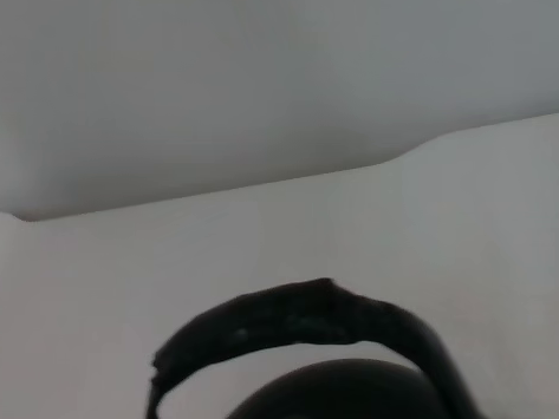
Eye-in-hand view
Identify the one closer to the camera: pixel [519, 164] or pixel [14, 96].
=> pixel [519, 164]
What's the depth of pixel [115, 224] in this frame (inches)? Digits only.
=> 23.0
Work out whether pixel [196, 417] or pixel [215, 87] is the more distant one.
=> pixel [215, 87]
More than 9 in between the camera and pixel [359, 158]?
=> yep
Find the distance between pixel [547, 352] and the camera. Give it in inches. Digits only.
=> 13.6
Distance of pixel [359, 158] relative to pixel [519, 164] (inches)? Digits only.
=> 5.4
